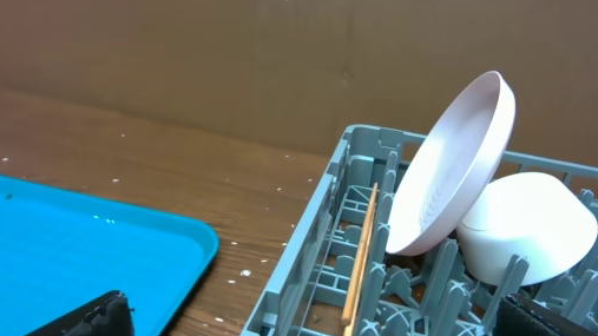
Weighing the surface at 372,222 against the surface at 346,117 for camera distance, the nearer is the surface at 372,222.
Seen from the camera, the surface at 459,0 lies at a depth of 20.0 inches.
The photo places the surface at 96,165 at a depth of 21.6 inches.
